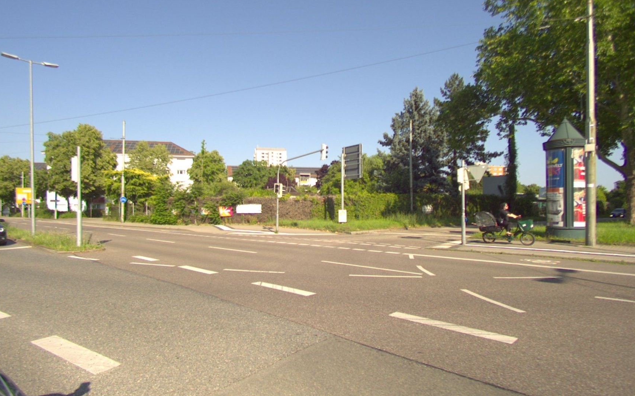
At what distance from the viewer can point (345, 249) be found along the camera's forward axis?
1398 cm

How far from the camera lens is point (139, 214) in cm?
3834

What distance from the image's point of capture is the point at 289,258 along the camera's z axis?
10892 mm

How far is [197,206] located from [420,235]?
64.8 feet

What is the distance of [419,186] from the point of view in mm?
38011

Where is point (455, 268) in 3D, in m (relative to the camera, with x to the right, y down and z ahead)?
(3.40, 1.68, 9.27)

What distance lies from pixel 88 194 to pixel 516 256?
63022 mm

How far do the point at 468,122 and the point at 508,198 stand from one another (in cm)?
2334

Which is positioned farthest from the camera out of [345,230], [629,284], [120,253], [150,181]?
[150,181]

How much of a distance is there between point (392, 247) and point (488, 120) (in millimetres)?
17264

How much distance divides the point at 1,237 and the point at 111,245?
4.10m

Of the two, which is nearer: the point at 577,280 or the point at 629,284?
the point at 629,284

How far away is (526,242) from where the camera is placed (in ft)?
50.1

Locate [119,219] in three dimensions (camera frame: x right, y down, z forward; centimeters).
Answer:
(-2269, 239, 4108)

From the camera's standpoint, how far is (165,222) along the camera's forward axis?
111ft

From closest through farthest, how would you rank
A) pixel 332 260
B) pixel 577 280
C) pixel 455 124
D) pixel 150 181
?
pixel 577 280 < pixel 332 260 < pixel 455 124 < pixel 150 181

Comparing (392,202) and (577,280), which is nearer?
(577,280)

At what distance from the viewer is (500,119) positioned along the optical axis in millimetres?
24956

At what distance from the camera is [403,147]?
1629 inches

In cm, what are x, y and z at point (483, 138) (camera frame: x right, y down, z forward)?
(1248, -435, 2857)

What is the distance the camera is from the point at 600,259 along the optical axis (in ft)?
35.0

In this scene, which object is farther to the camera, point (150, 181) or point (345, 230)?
point (150, 181)

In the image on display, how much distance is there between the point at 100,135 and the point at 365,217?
53384mm
